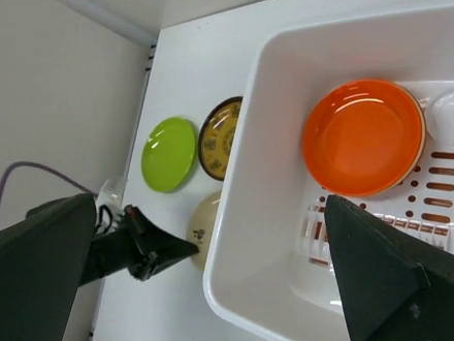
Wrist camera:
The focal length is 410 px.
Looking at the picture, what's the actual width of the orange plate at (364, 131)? 15.2 cm
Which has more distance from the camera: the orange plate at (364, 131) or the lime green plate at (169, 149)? the lime green plate
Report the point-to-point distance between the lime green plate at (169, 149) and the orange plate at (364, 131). 41.1 cm
